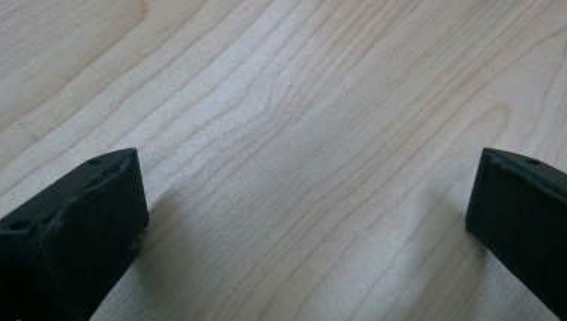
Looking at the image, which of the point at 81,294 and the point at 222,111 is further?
the point at 222,111

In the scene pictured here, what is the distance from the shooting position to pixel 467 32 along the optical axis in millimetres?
124

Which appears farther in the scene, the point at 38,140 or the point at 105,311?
the point at 38,140

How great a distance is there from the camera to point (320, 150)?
0.104m

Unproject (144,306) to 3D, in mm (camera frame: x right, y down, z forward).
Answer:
(-36, 38, 85)

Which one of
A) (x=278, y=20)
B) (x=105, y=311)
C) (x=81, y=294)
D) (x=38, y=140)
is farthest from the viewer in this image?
(x=278, y=20)

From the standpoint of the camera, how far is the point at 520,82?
11.5cm

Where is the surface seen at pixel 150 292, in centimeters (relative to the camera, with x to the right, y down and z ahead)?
(-3.5, 3.5, 8.6)

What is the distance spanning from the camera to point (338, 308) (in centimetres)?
8.5

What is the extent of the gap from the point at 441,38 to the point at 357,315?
10.2 centimetres

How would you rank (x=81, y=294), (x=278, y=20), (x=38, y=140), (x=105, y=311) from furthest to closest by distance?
(x=278, y=20), (x=38, y=140), (x=105, y=311), (x=81, y=294)

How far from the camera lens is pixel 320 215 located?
9.5 cm

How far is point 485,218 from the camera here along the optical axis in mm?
79

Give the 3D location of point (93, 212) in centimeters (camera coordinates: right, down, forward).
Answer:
(-3.8, 1.1, 6.5)

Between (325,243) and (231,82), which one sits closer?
(325,243)

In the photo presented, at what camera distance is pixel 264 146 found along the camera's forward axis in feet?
0.342

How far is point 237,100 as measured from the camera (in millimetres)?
111

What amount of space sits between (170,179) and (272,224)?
34 mm

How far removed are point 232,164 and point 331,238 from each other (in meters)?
0.037

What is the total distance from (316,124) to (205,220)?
0.150 ft

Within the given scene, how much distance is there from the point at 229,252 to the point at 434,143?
0.236 ft

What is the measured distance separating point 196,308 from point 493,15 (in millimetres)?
148

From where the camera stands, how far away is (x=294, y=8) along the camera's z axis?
0.422ft
